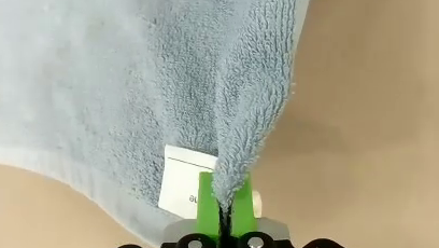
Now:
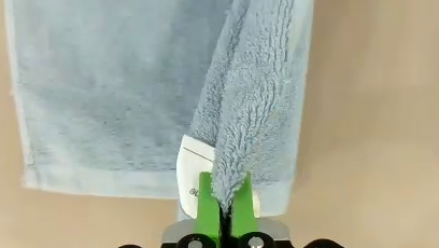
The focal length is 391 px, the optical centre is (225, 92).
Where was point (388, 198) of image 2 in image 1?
hidden
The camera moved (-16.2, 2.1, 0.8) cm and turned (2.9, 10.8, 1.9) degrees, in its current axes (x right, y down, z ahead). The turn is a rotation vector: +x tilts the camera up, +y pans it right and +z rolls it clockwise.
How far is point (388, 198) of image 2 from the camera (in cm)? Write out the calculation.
Same point in image 1: hidden, so can't triangulate
Depth by eye ≈ 24.4 cm
